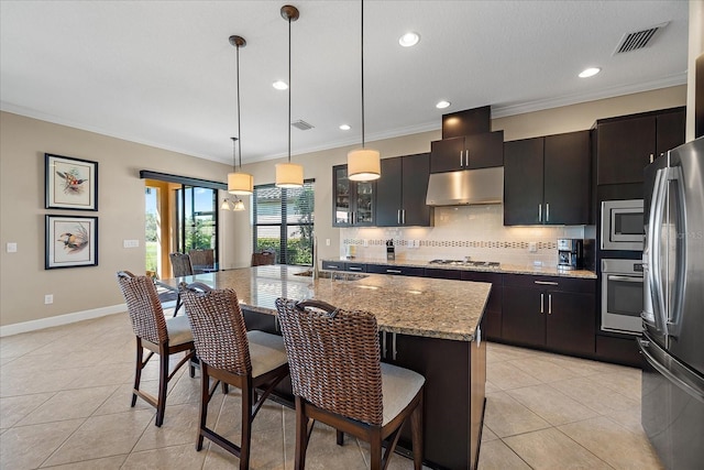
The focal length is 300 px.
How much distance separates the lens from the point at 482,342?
2.00 m

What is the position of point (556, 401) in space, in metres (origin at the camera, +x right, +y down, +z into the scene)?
(1.58, 1.29, 2.36)

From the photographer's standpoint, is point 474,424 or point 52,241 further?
point 52,241

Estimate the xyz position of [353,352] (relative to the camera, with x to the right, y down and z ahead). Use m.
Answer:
(0.01, 0.46, 1.18)

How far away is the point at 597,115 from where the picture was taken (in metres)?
3.46

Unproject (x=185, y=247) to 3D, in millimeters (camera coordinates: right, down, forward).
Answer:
(-3714, 270, 6773)

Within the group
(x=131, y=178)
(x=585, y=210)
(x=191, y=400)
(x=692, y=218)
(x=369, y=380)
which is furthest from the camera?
(x=131, y=178)

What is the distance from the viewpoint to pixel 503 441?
6.26ft

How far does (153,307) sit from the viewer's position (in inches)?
79.3

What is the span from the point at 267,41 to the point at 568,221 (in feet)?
11.3

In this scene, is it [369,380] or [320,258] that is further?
[320,258]

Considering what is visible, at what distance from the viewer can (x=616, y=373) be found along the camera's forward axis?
279 centimetres

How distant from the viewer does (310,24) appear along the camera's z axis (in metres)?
2.31

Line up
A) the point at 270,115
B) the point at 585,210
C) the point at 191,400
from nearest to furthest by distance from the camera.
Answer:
the point at 191,400 < the point at 585,210 < the point at 270,115

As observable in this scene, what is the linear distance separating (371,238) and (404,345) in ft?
11.0

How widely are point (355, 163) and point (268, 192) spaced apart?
4.70 m

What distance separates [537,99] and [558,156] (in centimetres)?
80

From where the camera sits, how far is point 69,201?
4.29 m

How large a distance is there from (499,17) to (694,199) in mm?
1733

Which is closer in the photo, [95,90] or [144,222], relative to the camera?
[95,90]

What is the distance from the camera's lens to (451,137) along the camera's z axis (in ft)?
13.1

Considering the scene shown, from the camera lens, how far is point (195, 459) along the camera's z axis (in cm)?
176

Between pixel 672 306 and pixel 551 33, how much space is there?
215 cm
